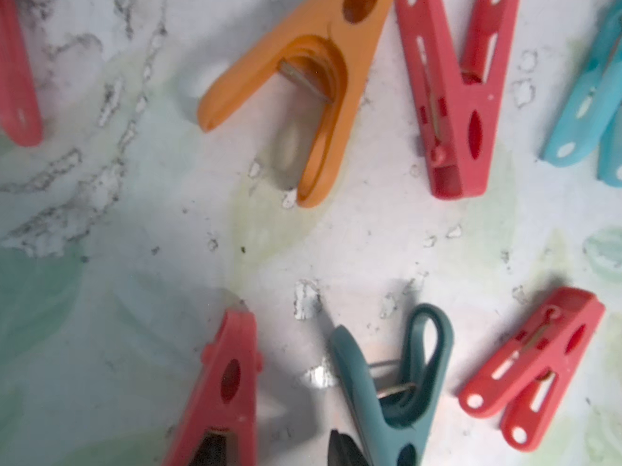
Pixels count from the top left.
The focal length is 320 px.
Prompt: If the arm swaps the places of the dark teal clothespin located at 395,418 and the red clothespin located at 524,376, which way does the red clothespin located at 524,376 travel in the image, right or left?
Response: left

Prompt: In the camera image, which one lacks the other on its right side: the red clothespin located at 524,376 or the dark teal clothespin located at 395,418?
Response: the red clothespin

